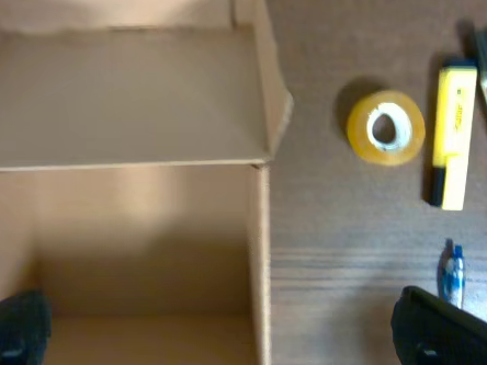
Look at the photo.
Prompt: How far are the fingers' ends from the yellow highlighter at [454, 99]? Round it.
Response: 10 in away.

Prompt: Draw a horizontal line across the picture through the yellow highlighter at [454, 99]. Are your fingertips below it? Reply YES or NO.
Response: YES.

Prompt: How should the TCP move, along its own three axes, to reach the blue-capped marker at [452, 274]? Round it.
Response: It's 7 in right, 5 in down and 6 in forward in the gripper's frame.

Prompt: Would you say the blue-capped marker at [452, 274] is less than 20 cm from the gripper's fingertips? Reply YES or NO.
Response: NO.

